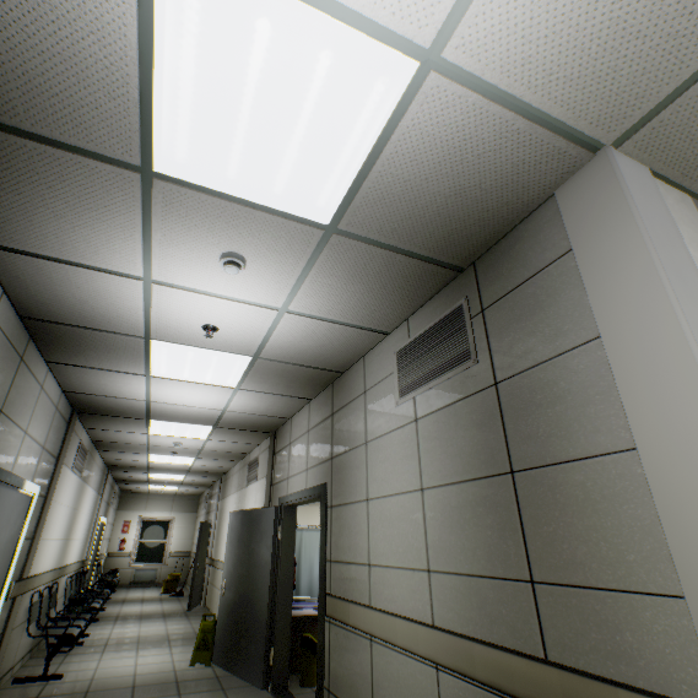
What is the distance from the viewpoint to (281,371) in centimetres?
428

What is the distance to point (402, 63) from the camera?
152 centimetres

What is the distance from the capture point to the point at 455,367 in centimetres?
261

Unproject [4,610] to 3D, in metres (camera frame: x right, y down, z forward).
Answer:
(-3.87, 2.93, 4.31)

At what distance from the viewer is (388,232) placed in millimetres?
2357

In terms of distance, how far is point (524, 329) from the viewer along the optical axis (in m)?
2.15

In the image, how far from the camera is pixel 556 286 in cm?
201

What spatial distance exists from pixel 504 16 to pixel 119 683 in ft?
23.7

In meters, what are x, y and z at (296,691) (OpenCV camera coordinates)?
(-0.64, 4.11, 4.72)

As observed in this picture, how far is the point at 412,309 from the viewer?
10.3 ft

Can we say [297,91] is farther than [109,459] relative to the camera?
No

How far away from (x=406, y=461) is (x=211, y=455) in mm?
6825

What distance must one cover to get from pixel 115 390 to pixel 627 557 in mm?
5181

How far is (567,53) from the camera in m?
1.50

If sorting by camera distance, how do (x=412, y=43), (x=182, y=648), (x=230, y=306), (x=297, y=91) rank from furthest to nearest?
(x=182, y=648), (x=230, y=306), (x=297, y=91), (x=412, y=43)

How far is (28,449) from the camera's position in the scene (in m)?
4.09

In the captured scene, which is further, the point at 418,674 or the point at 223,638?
the point at 223,638

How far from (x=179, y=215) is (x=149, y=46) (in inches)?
34.3

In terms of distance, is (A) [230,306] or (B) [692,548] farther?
(A) [230,306]

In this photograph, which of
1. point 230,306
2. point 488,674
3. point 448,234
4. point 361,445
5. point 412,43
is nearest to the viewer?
point 412,43

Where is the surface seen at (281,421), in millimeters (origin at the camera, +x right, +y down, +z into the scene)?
(-1060, 1128, 6104)

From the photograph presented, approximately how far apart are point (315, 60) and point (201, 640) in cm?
718

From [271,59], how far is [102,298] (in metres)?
2.30
